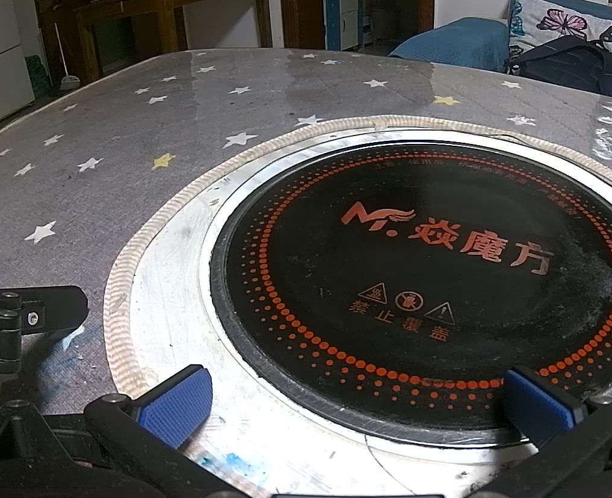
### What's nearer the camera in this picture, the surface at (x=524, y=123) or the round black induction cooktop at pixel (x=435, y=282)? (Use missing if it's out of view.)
The round black induction cooktop at pixel (x=435, y=282)

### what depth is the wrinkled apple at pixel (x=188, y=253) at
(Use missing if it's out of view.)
missing

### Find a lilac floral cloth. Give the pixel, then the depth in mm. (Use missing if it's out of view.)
missing

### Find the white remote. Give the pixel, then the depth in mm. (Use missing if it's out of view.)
missing

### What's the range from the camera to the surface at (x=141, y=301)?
209 mm

